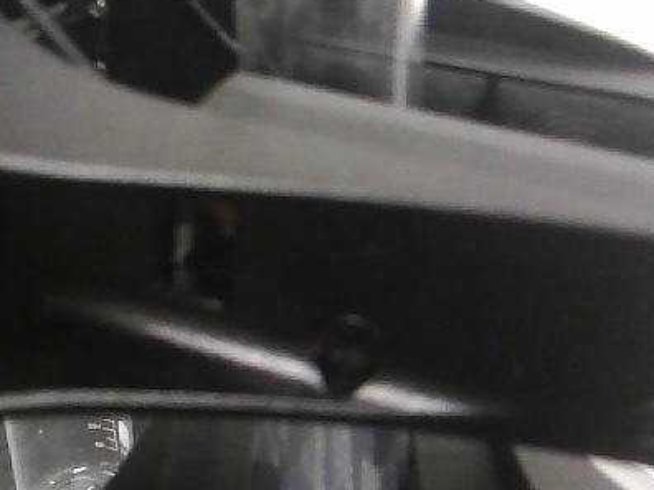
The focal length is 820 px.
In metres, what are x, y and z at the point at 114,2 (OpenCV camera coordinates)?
(-0.042, -0.048, 0.158)

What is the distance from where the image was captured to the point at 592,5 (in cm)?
73.0

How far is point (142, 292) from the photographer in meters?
0.055

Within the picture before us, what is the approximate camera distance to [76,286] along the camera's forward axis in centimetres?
5.5

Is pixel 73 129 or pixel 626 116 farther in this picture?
pixel 626 116

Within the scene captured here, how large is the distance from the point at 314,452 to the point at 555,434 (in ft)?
0.129

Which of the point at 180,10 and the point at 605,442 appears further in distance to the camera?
the point at 180,10

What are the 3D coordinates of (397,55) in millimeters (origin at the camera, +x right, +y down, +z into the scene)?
(7, -19, 81)

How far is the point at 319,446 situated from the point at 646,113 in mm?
82

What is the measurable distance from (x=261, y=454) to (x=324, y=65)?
4.2cm

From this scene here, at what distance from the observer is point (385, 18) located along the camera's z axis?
0.258 feet

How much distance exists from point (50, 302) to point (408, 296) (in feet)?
0.078

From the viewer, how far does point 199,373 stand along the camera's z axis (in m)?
0.057

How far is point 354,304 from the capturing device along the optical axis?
5.5 centimetres

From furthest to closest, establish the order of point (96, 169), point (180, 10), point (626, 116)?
1. point (180, 10)
2. point (626, 116)
3. point (96, 169)

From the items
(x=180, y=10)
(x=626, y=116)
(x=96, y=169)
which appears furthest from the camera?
(x=180, y=10)

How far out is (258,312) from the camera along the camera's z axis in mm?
56

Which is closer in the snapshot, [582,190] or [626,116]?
[582,190]

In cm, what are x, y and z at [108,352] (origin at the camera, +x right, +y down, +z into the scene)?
(-1.5, 0.7, 5.6)

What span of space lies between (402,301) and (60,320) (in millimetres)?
23

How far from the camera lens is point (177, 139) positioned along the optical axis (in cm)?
5.5

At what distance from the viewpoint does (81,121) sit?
0.054 metres
